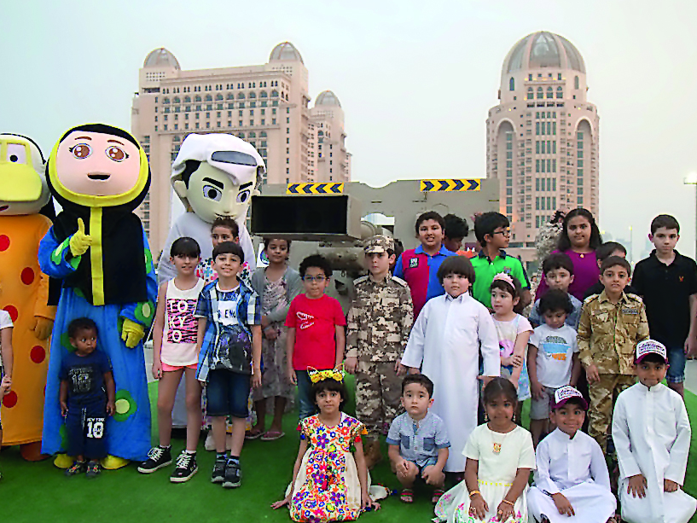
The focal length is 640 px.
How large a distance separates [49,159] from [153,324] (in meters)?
1.24

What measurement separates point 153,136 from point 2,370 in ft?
179

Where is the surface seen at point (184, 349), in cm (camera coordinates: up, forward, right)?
(-56, 408, -103)

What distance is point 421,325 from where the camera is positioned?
153 inches

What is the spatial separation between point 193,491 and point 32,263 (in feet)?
6.34

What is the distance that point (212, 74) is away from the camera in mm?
55078

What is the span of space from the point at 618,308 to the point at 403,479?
1.61 meters

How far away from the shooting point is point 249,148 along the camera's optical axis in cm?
515

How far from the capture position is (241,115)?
53.3 metres

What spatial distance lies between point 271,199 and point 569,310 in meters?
2.18

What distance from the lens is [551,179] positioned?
56.1m

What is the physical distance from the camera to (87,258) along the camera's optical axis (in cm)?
410

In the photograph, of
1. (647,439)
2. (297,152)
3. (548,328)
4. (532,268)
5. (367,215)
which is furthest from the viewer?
(297,152)

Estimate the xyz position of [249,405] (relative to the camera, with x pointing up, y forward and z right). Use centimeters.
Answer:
(-98, 435, -67)

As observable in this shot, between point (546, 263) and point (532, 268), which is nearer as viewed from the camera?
point (546, 263)

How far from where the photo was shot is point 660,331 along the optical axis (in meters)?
4.15

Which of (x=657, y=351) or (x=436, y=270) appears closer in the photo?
(x=657, y=351)

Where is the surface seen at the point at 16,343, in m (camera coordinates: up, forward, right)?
(-0.54, 4.28, -2.17)

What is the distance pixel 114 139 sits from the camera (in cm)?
427

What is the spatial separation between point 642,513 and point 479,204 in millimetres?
4257

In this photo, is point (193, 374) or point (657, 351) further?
point (193, 374)

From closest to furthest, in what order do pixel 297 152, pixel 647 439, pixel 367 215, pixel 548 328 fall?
pixel 647 439, pixel 548 328, pixel 367 215, pixel 297 152

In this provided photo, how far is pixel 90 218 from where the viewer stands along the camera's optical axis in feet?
13.6
